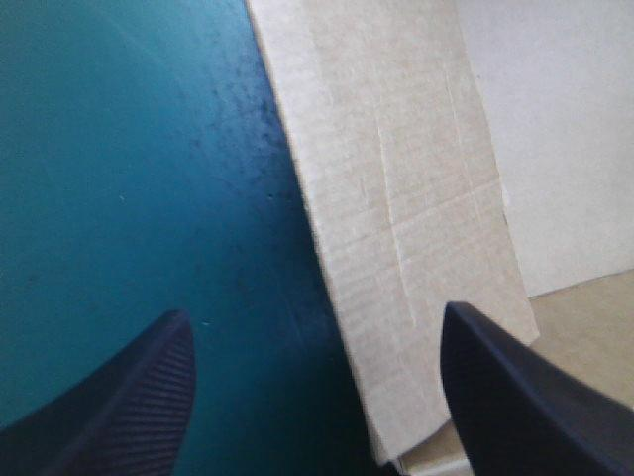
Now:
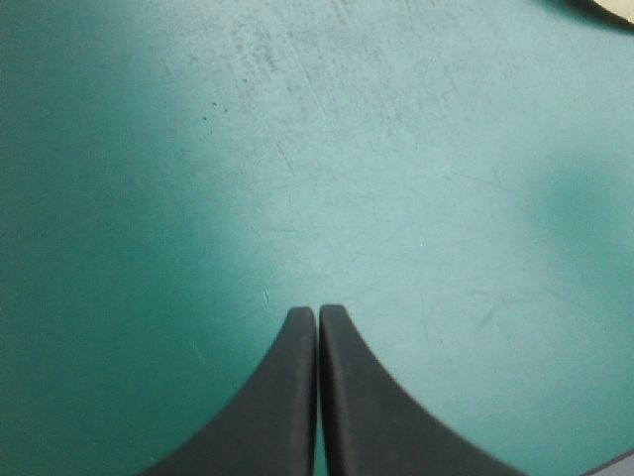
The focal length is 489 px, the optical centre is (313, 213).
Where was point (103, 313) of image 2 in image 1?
out of view
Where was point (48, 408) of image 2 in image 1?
out of view
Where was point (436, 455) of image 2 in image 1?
on the gripper
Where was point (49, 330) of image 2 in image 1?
out of view
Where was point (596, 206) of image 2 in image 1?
out of view
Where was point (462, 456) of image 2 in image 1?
on the gripper
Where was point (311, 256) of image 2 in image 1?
out of view
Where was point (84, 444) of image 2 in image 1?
out of view
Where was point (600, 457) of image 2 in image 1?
out of view
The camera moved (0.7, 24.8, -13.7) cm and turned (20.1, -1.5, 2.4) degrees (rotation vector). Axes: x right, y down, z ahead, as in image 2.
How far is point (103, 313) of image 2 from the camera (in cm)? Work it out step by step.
In image 1: out of view, so can't triangulate
Depth by eye ≈ 32.0 cm
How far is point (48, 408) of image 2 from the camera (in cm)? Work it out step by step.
In image 1: out of view, so can't triangulate
Depth by eye ≈ 30.4 cm
